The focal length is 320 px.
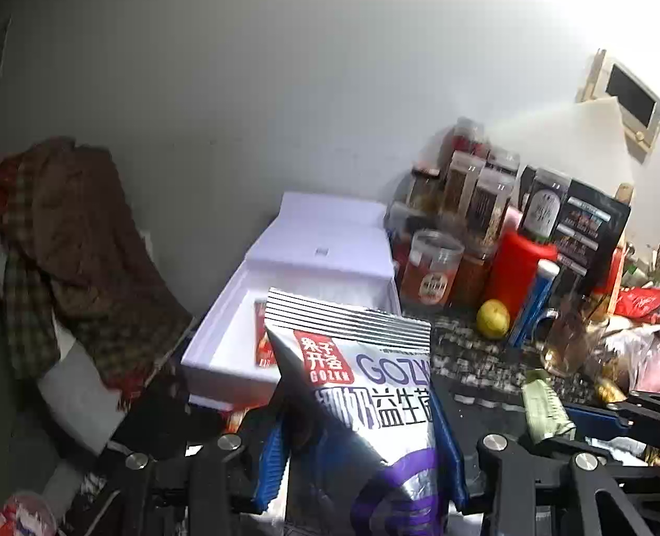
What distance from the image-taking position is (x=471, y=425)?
0.256 ft

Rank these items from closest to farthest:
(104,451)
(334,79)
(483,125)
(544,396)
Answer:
(544,396)
(104,451)
(483,125)
(334,79)

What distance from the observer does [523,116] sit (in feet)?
1.700

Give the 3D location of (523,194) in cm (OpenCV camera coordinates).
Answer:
(37.0, -15.1, 53.2)

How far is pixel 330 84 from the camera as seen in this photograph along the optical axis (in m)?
0.590

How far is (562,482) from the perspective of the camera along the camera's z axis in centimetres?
5.1

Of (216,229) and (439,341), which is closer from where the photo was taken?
(439,341)

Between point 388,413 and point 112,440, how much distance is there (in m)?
0.314

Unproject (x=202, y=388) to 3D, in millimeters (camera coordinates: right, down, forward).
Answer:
(-132, 119, 293)

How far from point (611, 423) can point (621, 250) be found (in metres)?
0.413

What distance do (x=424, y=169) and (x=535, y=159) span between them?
0.245 meters

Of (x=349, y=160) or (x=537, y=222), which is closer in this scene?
(x=537, y=222)

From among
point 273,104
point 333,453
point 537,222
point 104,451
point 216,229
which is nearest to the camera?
point 333,453

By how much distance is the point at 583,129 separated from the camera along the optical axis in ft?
1.557

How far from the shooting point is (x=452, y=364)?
396 millimetres

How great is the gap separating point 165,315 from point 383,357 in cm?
86.1

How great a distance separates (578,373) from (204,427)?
54.1 cm

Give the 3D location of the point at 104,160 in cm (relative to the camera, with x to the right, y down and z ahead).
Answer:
(-60.8, -29.9, 67.1)

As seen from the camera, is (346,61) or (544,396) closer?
(544,396)

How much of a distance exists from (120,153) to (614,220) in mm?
1165

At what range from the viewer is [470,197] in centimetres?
49.2

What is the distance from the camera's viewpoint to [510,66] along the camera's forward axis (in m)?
0.481

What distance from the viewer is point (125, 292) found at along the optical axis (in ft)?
2.409
